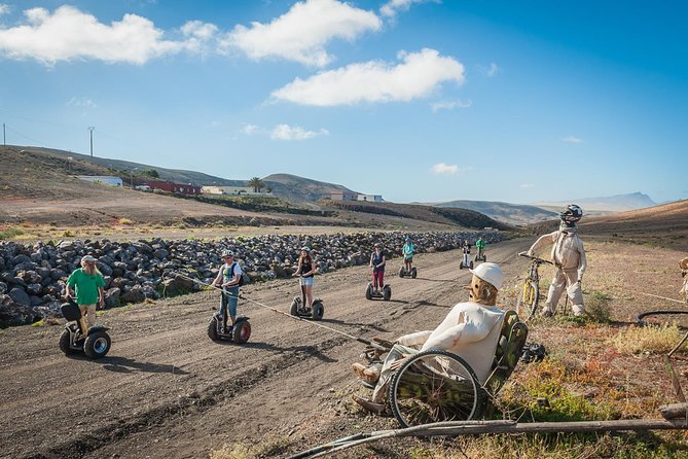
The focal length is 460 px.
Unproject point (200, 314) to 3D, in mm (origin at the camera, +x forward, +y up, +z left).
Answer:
(14508, -2651, 4498)

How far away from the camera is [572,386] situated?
704 centimetres

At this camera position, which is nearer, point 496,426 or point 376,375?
point 496,426

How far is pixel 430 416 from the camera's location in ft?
18.0

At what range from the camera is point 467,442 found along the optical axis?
5234 mm

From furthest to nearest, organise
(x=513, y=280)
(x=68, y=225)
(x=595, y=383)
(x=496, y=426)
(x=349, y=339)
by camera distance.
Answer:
(x=68, y=225) → (x=513, y=280) → (x=349, y=339) → (x=595, y=383) → (x=496, y=426)

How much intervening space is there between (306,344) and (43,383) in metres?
5.31

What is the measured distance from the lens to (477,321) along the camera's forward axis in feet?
16.7

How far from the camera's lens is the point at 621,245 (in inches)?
1892

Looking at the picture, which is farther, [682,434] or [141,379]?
[141,379]

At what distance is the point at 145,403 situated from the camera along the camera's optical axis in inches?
295

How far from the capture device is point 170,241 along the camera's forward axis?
2441cm

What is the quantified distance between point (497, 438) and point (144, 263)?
17.8m

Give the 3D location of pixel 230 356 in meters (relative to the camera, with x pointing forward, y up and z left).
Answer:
(10.05, -2.75, 2.45)

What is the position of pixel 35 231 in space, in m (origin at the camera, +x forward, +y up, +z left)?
(33.12, -0.11, 22.01)

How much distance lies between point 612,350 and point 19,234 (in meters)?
32.3

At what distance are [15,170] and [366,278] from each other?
68.3m

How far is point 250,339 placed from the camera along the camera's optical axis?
1157 cm

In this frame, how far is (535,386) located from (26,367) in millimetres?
9354

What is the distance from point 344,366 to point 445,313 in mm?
7032

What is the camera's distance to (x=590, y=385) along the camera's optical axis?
279 inches

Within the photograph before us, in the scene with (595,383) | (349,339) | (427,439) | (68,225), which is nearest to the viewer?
(427,439)

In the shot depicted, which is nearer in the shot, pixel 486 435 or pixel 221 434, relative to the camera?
pixel 486 435
